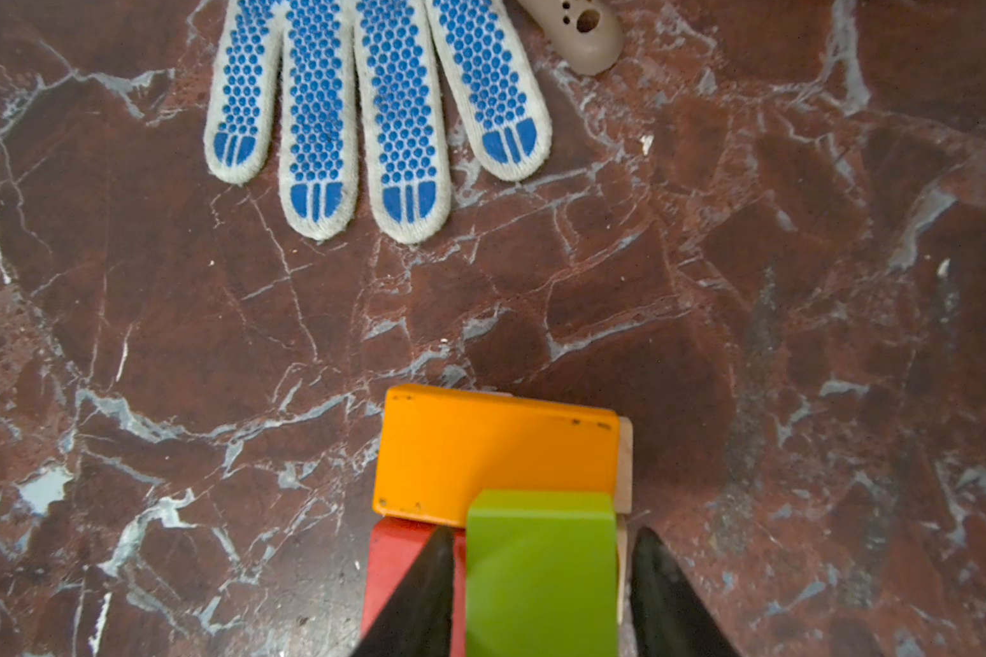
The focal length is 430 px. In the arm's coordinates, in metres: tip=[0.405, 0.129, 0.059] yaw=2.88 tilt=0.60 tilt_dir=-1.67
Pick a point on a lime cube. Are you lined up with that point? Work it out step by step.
Lime cube: pixel (540, 577)
Going straight down, the gripper lands at: (532, 547)
Offset right in the image ≈ 0.002 m
Offset up in the image ≈ -0.001 m
Image right, in the arm's axes = (cos(yaw), sin(yaw)) = (cos(2.88), sin(2.88)) = (-0.966, 0.259)
Image up, in the arm's axes = (-sin(yaw), cos(yaw)) = (-0.259, -0.966)
Move = offset right × image right + offset up × image up = 0.002 × (-0.966, 0.259) + (-0.001) × (-0.259, -0.966) = (-0.002, 0.001) m
Goal = tip + move = (0.405, 0.129) + (-0.002, 0.001) = (0.403, 0.130) m
Distance to move = √((-0.002)² + 0.001²) = 0.002 m
Lined up (within 0.02 m)? 0.002 < 0.02, so yes
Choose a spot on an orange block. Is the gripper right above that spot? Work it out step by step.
Orange block: pixel (492, 450)
Going straight down, the gripper lands at: (532, 547)
Offset right in the image ≈ -0.011 m
Offset up in the image ≈ 0.018 m
Image right, in the arm's axes = (cos(yaw), sin(yaw)) = (cos(2.88), sin(2.88)) = (-0.966, 0.259)
Image up, in the arm's axes = (-sin(yaw), cos(yaw)) = (-0.259, -0.966)
Move = offset right × image right + offset up × image up = -0.011 × (-0.966, 0.259) + 0.018 × (-0.259, -0.966) = (0.006, -0.020) m
Goal = tip + move = (0.405, 0.129) + (0.006, -0.020) = (0.411, 0.109) m
Distance to move = √(0.006² + (-0.020)²) = 0.021 m
Lined up (within 0.02 m)? 0.021 ≥ 0.02, so no
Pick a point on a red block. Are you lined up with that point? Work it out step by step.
Red block: pixel (391, 558)
Going straight down, the gripper lands at: (532, 547)
Offset right in the image ≈ -0.035 m
Offset up in the image ≈ -0.005 m
Image right, in the arm's axes = (cos(yaw), sin(yaw)) = (cos(2.88), sin(2.88)) = (-0.966, 0.259)
Image up, in the arm's axes = (-sin(yaw), cos(yaw)) = (-0.259, -0.966)
Move = offset right × image right + offset up × image up = -0.035 × (-0.966, 0.259) + (-0.005) × (-0.259, -0.966) = (0.035, -0.004) m
Goal = tip + move = (0.405, 0.129) + (0.035, -0.004) = (0.440, 0.125) m
Distance to move = √(0.035² + (-0.004)²) = 0.035 m
Lined up (within 0.02 m)? 0.035 ≥ 0.02, so no
